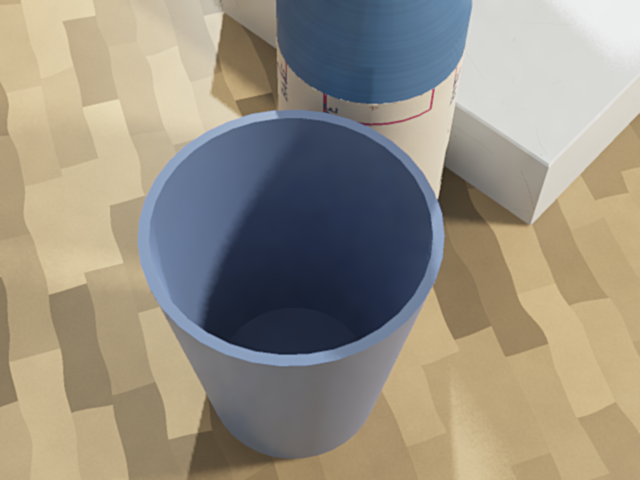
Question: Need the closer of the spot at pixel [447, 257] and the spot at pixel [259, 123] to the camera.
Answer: The spot at pixel [259, 123], it seems.

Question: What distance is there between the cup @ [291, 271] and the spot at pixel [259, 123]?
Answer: I'd say 0.070 m.

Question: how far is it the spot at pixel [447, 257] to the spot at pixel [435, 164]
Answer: The distance is about 0.051 m.

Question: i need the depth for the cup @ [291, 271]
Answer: I'd estimate 0.362 m.

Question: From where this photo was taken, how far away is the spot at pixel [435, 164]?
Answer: The camera is 0.356 m from the spot at pixel [435, 164].

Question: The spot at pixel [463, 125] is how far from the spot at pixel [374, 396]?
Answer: Around 0.116 m.

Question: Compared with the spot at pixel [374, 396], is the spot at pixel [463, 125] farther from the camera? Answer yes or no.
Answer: yes

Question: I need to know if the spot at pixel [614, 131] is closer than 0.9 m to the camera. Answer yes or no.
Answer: yes

